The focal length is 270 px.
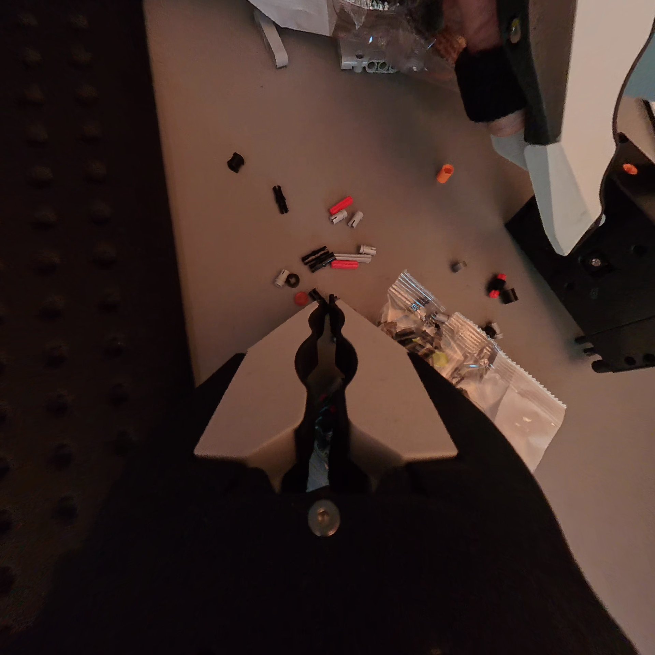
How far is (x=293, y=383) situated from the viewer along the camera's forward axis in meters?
0.083

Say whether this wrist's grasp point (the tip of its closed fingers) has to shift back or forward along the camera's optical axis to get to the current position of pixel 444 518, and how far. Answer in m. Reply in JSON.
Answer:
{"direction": "back", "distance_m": 0.103}

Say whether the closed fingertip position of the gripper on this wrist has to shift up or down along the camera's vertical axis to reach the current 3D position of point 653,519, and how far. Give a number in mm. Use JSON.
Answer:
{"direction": "down", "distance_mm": 127}

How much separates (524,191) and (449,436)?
0.638ft

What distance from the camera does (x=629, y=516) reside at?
16.0 centimetres

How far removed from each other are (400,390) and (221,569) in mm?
57

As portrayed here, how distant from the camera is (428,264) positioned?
0.557ft

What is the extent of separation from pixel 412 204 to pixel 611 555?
9.22 inches

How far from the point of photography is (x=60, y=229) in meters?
0.130

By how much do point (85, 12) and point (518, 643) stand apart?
0.285m

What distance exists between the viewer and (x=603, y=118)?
0.314 ft

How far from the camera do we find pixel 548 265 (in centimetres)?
16.2

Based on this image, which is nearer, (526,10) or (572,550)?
(526,10)

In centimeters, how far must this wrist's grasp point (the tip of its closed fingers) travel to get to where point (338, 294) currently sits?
1.1

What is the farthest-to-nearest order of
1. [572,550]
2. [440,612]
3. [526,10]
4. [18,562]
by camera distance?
[572,550], [18,562], [526,10], [440,612]

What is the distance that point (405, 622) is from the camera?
0.127 feet

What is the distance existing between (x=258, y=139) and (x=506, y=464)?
0.200 meters

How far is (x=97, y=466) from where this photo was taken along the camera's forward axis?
0.389 ft

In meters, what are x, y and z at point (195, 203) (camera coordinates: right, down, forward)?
(-0.076, -0.072, 0.159)

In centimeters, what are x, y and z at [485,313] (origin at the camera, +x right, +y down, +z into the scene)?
(9.8, -0.9, 16.9)

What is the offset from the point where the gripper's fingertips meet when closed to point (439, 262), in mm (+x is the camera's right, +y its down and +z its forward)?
(69, -26, 18)

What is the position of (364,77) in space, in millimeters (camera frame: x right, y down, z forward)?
(25, -166, 183)

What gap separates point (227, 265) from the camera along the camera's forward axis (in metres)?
0.156

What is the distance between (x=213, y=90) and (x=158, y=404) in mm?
188

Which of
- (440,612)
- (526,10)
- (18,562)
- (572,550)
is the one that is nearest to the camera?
(440,612)

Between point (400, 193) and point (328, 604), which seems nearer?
point (328, 604)
